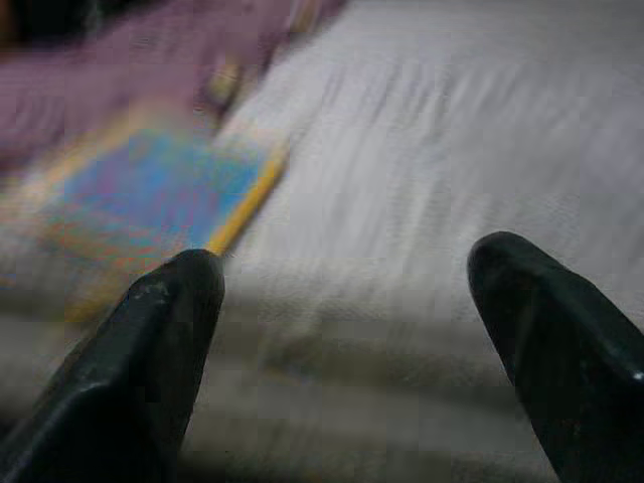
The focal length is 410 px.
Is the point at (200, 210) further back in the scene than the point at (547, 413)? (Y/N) Y.
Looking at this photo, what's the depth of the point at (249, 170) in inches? 14.4
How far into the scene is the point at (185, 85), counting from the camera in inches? 19.2
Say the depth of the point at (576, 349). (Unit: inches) 2.5
